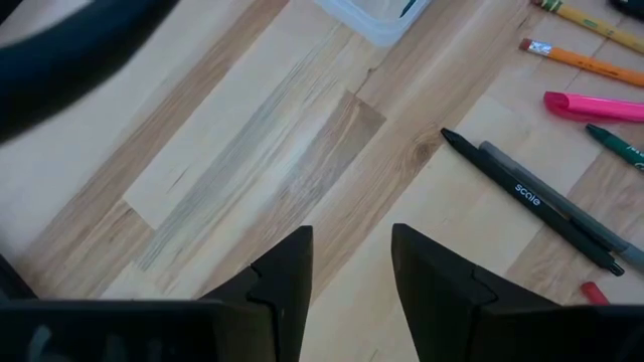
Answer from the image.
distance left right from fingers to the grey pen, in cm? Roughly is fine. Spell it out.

Sixteen centimetres to the right

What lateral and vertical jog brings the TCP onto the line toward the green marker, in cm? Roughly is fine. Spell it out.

Eighteen centimetres to the right / one centimetre up

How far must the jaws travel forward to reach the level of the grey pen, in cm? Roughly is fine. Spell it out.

Ten centimetres

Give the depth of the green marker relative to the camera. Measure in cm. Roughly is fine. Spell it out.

Twenty-two centimetres

